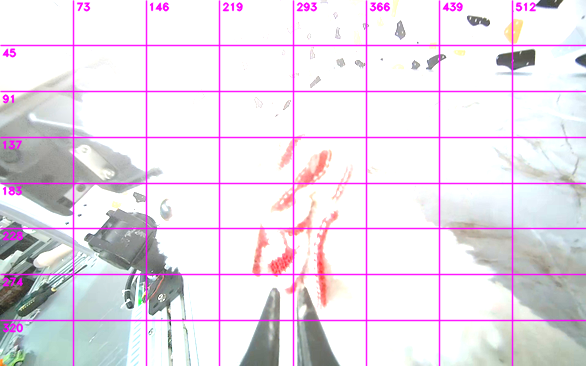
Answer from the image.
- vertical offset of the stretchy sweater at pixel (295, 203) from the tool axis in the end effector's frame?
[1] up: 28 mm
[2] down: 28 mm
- 1
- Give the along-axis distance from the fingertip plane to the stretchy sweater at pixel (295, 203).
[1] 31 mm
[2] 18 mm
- 1
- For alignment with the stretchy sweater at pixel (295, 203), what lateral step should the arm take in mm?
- Right: 5 mm.
